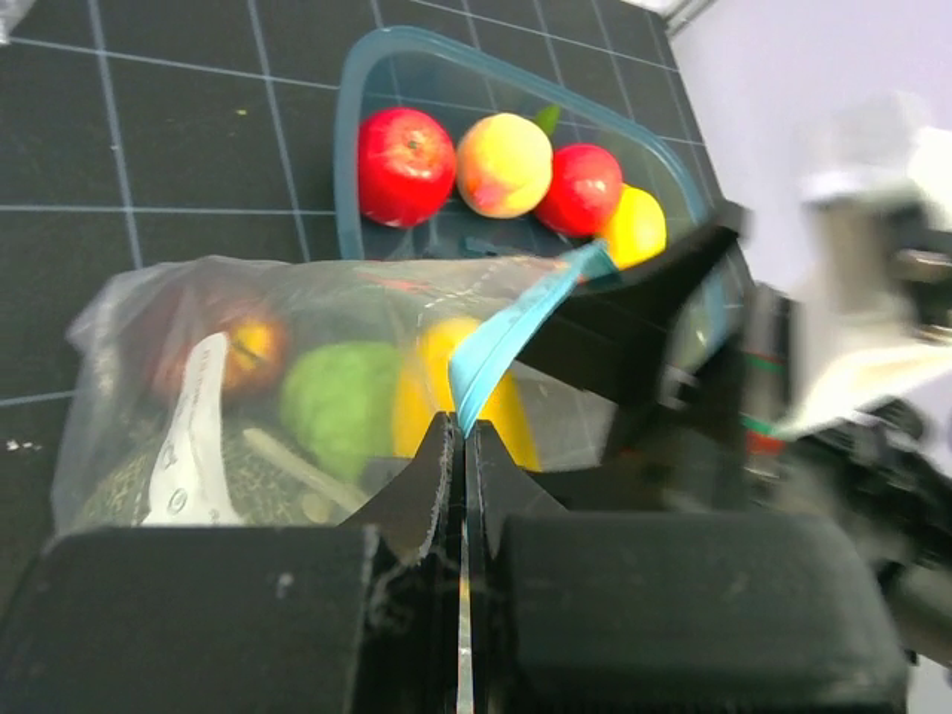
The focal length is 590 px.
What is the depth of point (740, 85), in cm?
76.3
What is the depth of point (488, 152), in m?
0.440
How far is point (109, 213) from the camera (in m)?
0.342
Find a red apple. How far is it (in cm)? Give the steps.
Location: (405, 149)
Endpoints: (406, 109), (406, 226)
Size in pixels = 226 - 109 = 117 px
Physical size: about 7.8 cm
Depth = focal length * physical size / size in pixels = 590 * 7.8 / 117 = 39.3 cm
